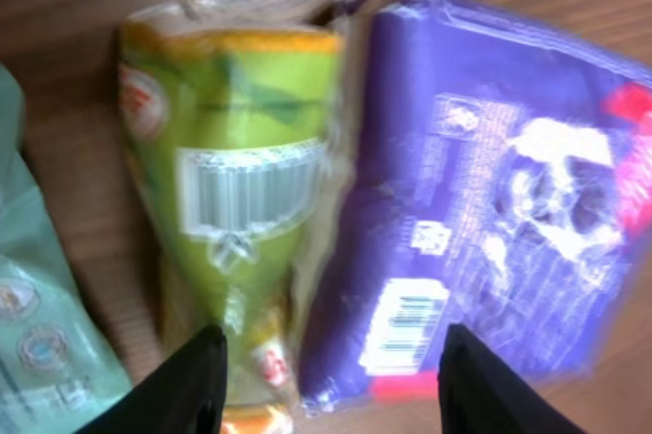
Input: displacement to the purple packet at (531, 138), fingertip origin, gripper axes
Reply in plain English.
Output: To get to the purple packet: 5.8 centimetres right, 3.3 centimetres up and 4.6 centimetres forward.
